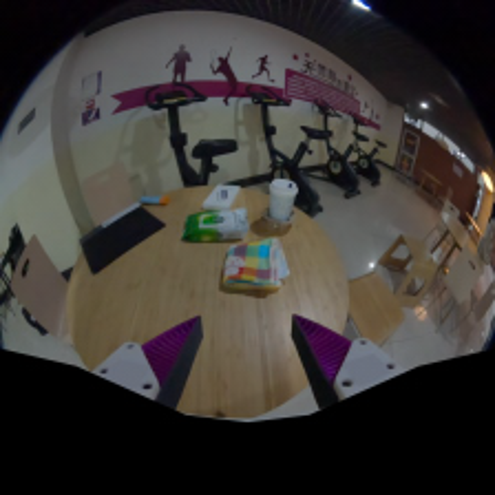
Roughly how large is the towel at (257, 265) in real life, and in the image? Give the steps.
Real size ~ 15.2 cm
Edge pixels: (226, 265), (286, 265)
Apparent size = 286 - 226 = 60 px
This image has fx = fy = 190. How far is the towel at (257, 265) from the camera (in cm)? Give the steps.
Depth = focal length * real size / apparent size = 190 * 15.2 / 60 = 48.1 cm
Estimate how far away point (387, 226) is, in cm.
228.3
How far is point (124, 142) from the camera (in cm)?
141.4
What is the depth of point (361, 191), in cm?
307.9
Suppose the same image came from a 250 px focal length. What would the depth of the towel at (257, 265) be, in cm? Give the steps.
Depth = focal length * real size / apparent size = 250 * 15.2 / 60 = 63.3 cm
